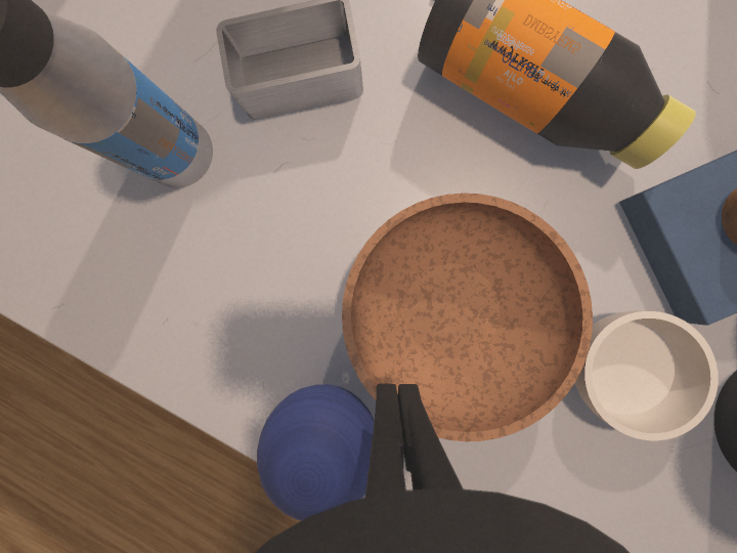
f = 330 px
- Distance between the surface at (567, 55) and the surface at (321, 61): 12.5 centimetres
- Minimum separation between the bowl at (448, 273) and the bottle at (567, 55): 4.3 centimetres
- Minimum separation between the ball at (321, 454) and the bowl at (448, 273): 0.7 centimetres
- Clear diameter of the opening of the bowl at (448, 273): 10.4 centimetres
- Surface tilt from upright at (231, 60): 0°
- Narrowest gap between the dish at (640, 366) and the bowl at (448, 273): 1.0 centimetres
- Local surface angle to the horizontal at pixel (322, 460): 23°
